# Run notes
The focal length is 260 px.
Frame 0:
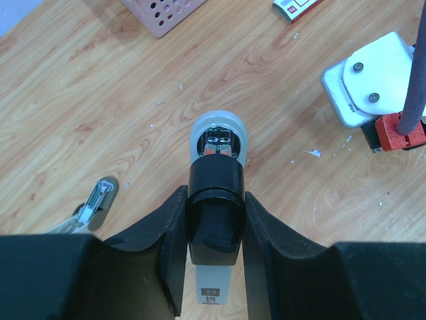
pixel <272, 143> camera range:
313 mm
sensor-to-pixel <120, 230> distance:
318 mm
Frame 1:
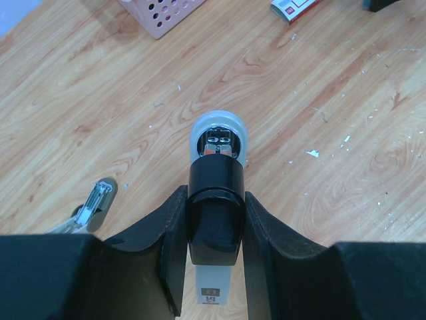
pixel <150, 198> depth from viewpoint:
321 mm
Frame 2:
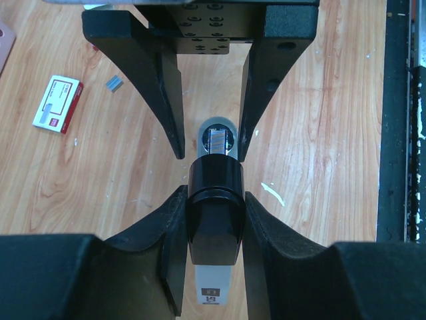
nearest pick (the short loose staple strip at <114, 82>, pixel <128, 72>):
pixel <128, 72>
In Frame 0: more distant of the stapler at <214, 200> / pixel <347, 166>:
pixel <347, 166>
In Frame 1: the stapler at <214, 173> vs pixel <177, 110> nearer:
the stapler at <214, 173>
